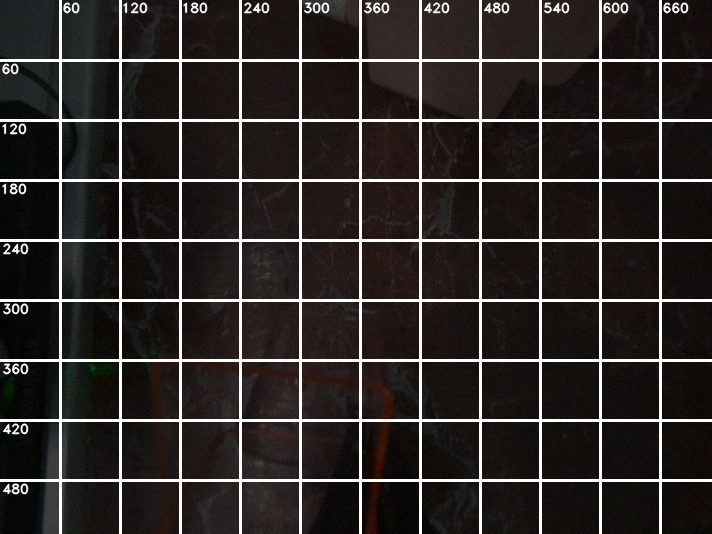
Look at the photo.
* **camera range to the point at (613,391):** 10.5 cm.
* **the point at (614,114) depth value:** 11.5 cm.
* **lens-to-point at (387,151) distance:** 11.9 cm.
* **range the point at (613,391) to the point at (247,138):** 16.5 cm.
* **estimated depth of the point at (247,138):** 12.3 cm.
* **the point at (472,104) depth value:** 10.3 cm.
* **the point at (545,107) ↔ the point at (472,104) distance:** 3.9 cm.
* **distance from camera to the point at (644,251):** 10.9 cm.
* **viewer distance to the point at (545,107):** 11.7 cm.
